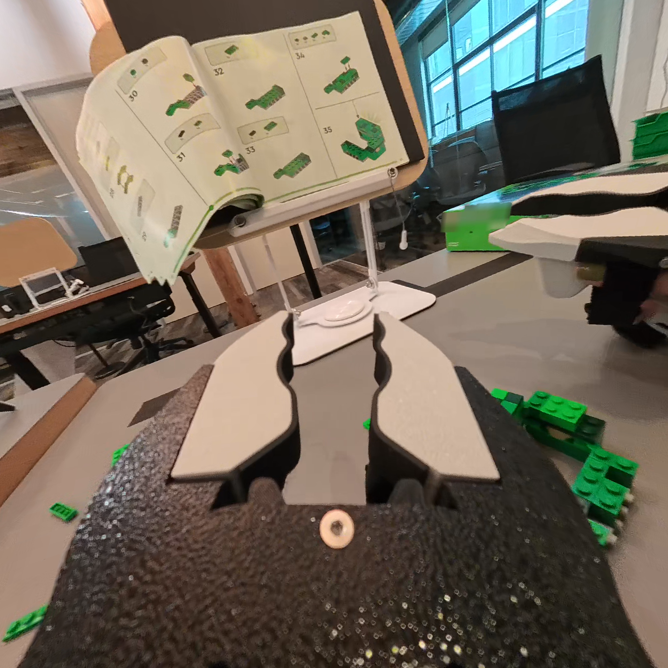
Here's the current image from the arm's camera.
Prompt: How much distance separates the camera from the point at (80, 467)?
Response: About 0.276 m from the camera.

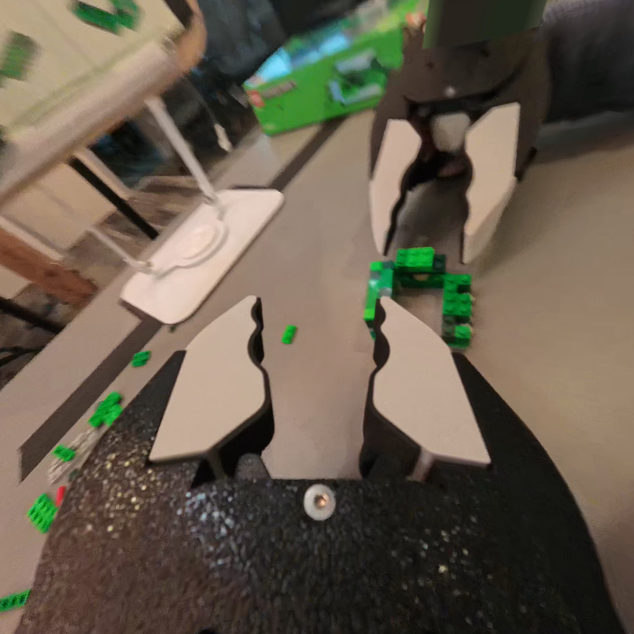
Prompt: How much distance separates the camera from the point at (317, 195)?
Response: About 0.333 m from the camera.

